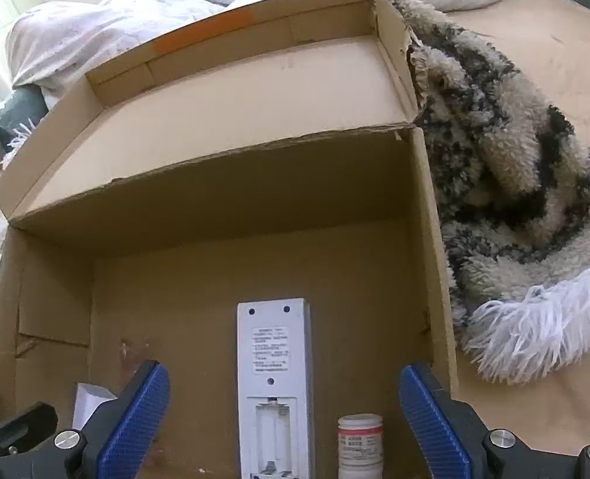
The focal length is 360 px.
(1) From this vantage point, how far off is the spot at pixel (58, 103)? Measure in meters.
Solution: Roughly 0.27 meters.
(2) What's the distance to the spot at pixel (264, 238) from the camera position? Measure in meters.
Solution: Depth: 0.26 meters.
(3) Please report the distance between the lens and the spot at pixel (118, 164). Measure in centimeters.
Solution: Roughly 19 centimeters from the viewpoint.
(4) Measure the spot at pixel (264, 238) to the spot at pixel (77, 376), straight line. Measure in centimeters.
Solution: Around 20 centimeters.
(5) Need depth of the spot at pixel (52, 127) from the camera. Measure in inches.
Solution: 10 inches, roughly.
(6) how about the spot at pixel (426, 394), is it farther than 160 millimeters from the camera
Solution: No
